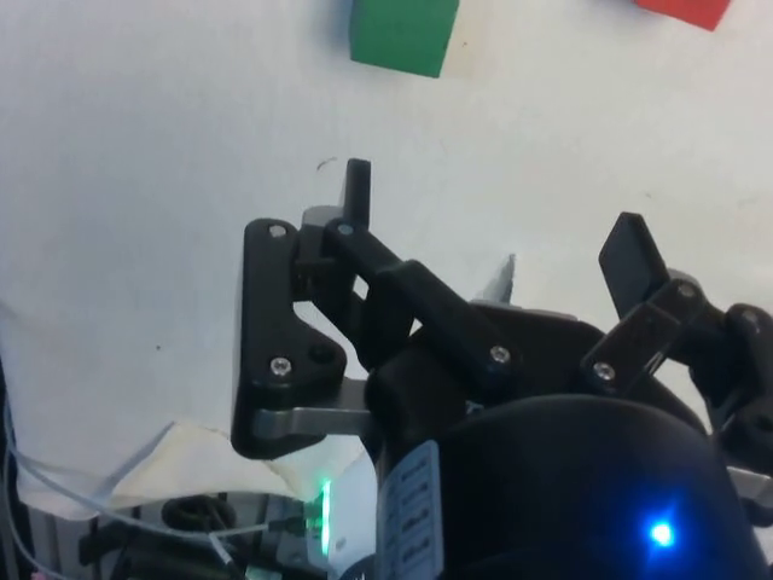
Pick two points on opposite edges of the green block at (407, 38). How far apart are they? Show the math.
Physical size ≈ 5.2 cm
Edge pixels: (350, 38), (448, 38)
Apparent size = 448 − 350 = 98 px
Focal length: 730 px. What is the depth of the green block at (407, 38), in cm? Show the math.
Distance from the camera = focal length × physical size ÷ apparent size = 730 × 5.2 ÷ 98 = 38.7 cm
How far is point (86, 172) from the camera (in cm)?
48.5
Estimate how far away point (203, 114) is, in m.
0.464
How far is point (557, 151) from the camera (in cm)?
49.3
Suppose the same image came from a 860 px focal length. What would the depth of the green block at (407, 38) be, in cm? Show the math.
Distance from the camera = focal length × physical size ÷ apparent size = 860 × 5.2 ÷ 98 = 45.6 cm
